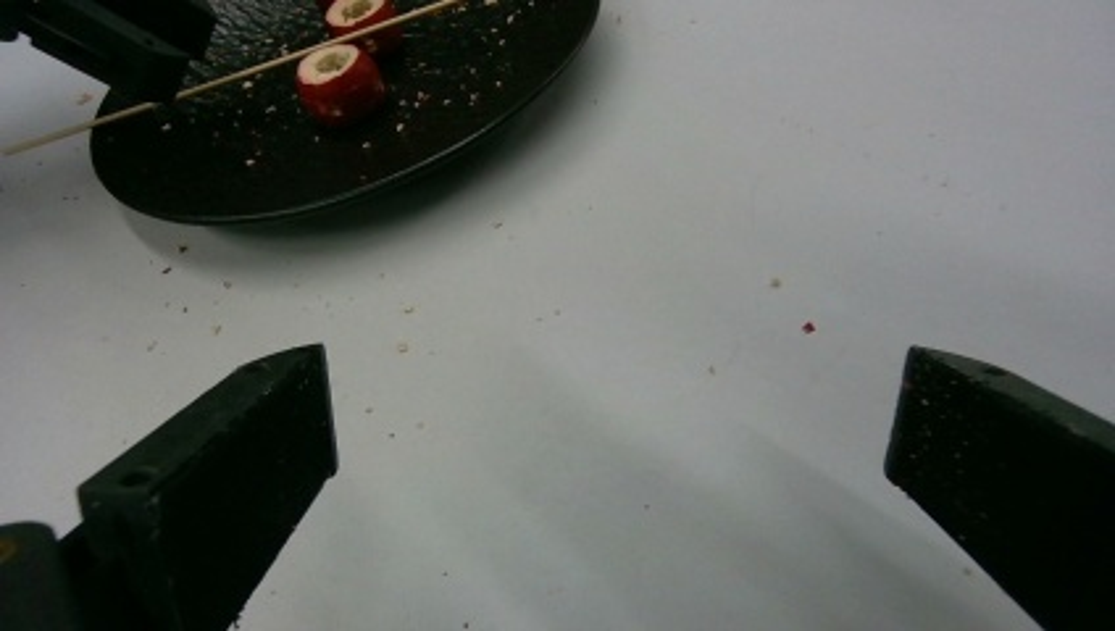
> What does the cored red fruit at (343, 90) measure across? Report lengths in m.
0.028 m
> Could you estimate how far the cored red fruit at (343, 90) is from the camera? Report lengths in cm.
20.0 cm
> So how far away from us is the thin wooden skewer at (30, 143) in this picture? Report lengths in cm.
26.5 cm
